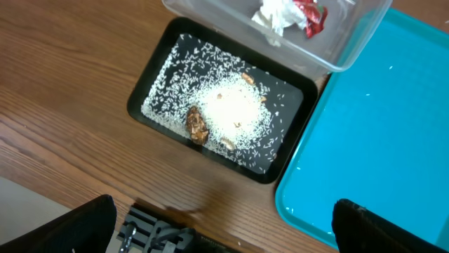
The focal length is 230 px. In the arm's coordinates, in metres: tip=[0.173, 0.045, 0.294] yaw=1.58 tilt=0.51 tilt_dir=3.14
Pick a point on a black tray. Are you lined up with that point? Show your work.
Black tray: at (181, 25)
Where the gripper would land: (222, 155)
Gap right in the picture ≈ -0.073 m
Gap up in the picture ≈ 0.220 m
Picture right, in the arm's axes = (cos(yaw), sin(yaw)) = (cos(1.58), sin(1.58)) = (-0.009, 1.000)
Picture up, in the arm's axes = (-sin(yaw), cos(yaw)) = (-1.000, -0.009)
Move = gap right × picture right + gap up × picture up = -0.073 × (-0.009, 1.000) + 0.220 × (-1.000, -0.009) = (-0.219, -0.075) m
New position = tip + move = (0.173, 0.045) + (-0.219, -0.075) = (-0.046, -0.030) m
Length of the move = √((-0.219)² + (-0.075)²) = 0.231 m
Lined up (within 0.02 m)? 0.231 ≥ 0.02, so no
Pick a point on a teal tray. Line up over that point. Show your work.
Teal tray: at (370, 159)
Where the gripper would land: (222, 155)
Gap right in the picture ≈ 0.258 m
Gap up in the picture ≈ -0.003 m
Picture right, in the arm's axes = (cos(yaw), sin(yaw)) = (cos(1.58), sin(1.58)) = (-0.009, 1.000)
Picture up, in the arm's axes = (-sin(yaw), cos(yaw)) = (-1.000, -0.009)
Move = gap right × picture right + gap up × picture up = 0.258 × (-0.009, 1.000) + (-0.003) × (-1.000, -0.009) = (0.001, 0.258) m
New position = tip + move = (0.173, 0.045) + (0.001, 0.258) = (0.174, 0.303) m
Length of the move = √(0.001² + 0.258²) = 0.258 m
Lined up before moving (within 0.02 m)? 0.258 ≥ 0.02, so no
